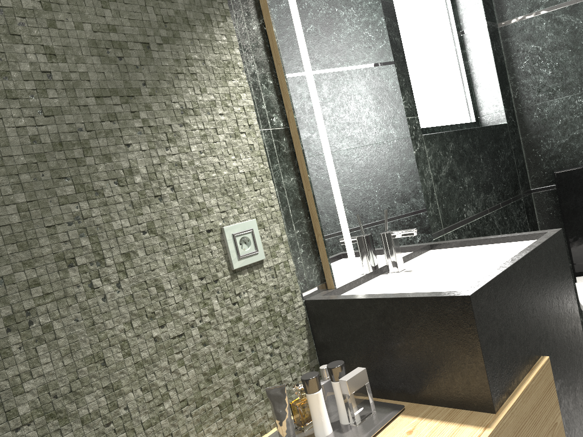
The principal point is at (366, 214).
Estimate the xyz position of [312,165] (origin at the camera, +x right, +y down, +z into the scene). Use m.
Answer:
(-0.18, -0.17, 1.71)

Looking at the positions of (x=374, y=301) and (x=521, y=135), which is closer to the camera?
(x=374, y=301)

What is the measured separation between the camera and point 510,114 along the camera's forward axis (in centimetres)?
326

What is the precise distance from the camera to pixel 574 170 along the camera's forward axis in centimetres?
304

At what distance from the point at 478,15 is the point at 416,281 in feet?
6.80

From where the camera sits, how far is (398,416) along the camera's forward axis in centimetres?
140

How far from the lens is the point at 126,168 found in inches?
49.6

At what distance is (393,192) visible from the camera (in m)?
2.06

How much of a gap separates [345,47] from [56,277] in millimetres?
1298

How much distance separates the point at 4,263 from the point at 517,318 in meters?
1.30

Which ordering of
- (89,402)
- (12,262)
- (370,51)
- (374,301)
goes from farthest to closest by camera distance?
(370,51)
(374,301)
(89,402)
(12,262)

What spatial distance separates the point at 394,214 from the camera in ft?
6.71

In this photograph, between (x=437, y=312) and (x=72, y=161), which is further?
(x=437, y=312)

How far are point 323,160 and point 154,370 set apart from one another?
86 cm

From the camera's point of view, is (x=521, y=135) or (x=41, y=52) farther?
(x=521, y=135)

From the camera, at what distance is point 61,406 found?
1.08 m

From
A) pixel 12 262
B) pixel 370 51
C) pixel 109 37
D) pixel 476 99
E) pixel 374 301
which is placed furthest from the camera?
pixel 476 99

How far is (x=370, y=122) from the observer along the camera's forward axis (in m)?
2.00

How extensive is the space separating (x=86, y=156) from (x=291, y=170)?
0.65 metres

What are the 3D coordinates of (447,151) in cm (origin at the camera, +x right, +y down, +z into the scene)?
(42, -33, 255)

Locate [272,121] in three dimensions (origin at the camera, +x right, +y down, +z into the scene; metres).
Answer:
(-0.31, -0.31, 1.66)

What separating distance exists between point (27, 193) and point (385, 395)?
42.9 inches

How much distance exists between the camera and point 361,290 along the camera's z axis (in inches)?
68.3
